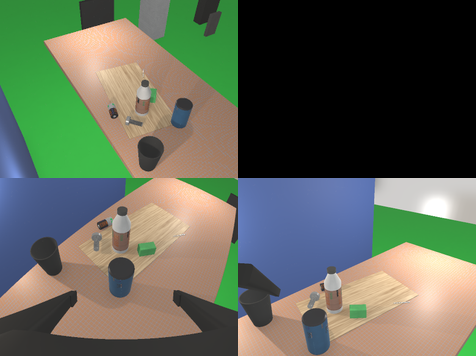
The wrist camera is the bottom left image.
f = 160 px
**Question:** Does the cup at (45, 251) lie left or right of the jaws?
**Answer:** Horizontally, the cup at (45, 251) is offset from the gripper to the left.

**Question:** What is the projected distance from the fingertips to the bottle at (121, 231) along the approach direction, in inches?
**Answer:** Along where the gripper points, the separation between its tips and the bottle at (121, 231) is 14.0 inches.

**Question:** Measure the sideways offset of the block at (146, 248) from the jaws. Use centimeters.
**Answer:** The left/right displacement of the block at (146, 248) relative to the tool tip is 8.2 centimeters to the right.

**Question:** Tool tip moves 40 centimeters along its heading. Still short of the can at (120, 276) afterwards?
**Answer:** No

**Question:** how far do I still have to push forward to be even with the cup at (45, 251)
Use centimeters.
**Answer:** To be level with the cup at (45, 251), the gripper must still advance 36.1 centimeters.

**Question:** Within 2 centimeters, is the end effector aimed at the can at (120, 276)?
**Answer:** No

